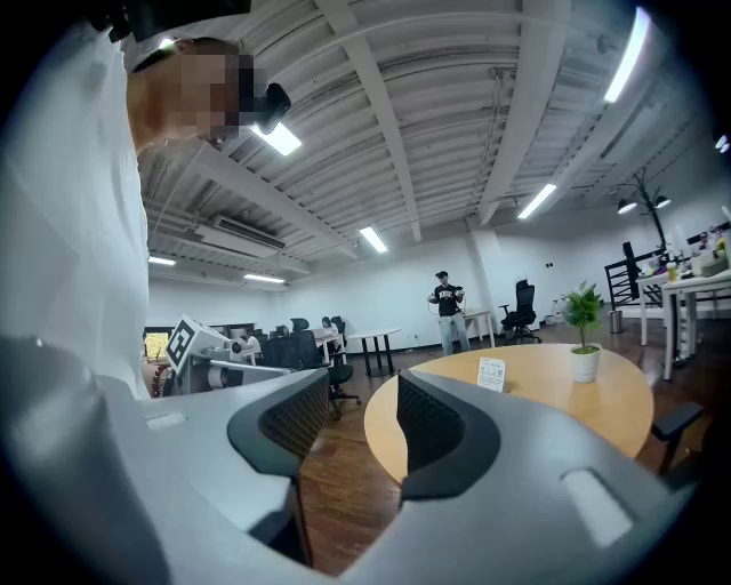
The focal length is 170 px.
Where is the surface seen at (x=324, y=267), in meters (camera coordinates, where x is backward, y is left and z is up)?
(-5.345, 1.253, 0.626)

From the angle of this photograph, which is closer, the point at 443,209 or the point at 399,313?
the point at 443,209

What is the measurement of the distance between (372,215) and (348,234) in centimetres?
90.5

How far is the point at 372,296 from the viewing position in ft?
15.432

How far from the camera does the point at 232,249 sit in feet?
10.133

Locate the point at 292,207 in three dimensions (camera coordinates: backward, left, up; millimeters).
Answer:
(-2499, 1145, 1286)

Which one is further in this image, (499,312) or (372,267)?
(372,267)

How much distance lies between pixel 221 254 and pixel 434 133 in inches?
198.86

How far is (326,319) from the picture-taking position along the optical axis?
171.82 inches

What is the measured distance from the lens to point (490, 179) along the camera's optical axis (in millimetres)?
2405

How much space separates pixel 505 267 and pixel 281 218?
500.7cm

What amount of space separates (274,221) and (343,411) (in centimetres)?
332.9

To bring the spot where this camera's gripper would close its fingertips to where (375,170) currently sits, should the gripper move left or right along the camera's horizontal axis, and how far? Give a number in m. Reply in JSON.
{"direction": "right", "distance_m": 0.161}

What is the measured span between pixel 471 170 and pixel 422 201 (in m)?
1.090

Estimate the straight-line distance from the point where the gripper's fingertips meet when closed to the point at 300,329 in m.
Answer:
2.328

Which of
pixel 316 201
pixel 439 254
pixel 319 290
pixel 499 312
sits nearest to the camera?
pixel 316 201

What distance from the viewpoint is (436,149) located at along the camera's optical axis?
1.891 m

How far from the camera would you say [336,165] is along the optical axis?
2.001 meters

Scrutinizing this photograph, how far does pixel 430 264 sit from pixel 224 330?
20.415 ft

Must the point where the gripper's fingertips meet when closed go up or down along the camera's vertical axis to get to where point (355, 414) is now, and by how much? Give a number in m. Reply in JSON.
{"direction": "down", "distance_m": 1.466}

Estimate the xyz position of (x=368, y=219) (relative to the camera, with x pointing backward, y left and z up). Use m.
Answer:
(-3.559, -0.081, 1.457)

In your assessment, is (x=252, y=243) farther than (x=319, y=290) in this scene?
No

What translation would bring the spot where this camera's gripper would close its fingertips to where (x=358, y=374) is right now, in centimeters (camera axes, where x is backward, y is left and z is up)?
(-303.3, 12.0, -162.9)

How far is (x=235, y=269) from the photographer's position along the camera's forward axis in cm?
453.0

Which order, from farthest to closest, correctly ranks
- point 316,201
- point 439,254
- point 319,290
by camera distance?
point 319,290
point 439,254
point 316,201

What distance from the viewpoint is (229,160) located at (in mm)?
1398

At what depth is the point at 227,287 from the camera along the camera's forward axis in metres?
4.621
